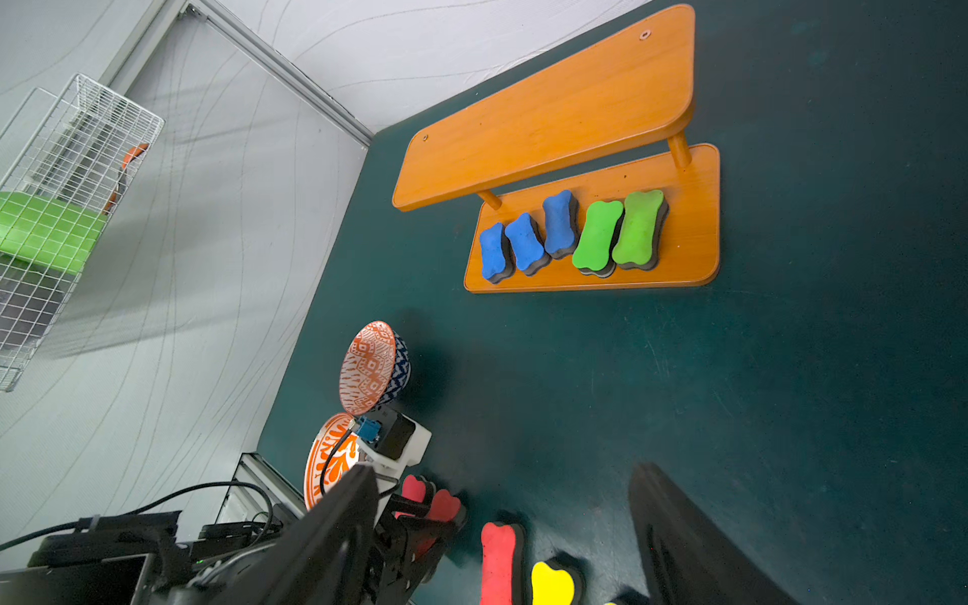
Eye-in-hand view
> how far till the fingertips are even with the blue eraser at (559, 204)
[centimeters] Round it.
32 centimeters
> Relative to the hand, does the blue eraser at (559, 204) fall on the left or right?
right
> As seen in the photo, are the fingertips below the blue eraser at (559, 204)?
yes
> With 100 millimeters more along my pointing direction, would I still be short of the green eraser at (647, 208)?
yes
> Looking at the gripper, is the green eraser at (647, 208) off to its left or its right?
right
